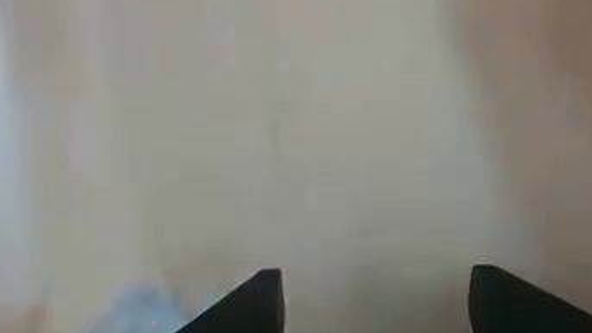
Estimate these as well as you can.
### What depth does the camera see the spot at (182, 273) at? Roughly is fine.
Around 6 in.

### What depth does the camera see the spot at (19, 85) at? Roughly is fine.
Around 7 in.

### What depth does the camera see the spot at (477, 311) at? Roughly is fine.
Around 4 in.

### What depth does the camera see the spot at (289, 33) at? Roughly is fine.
Around 5 in.

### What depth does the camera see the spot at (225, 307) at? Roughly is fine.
Around 3 in.

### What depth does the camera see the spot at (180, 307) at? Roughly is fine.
Around 6 in.

